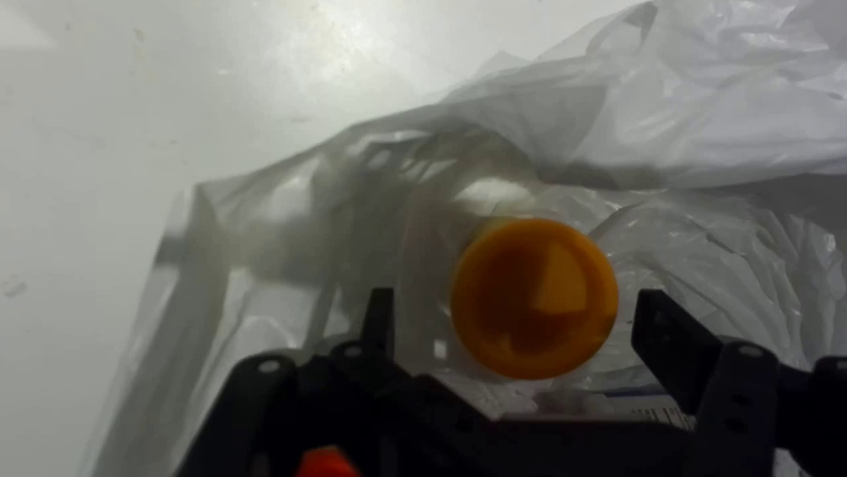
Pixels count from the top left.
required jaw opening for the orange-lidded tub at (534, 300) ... 50mm
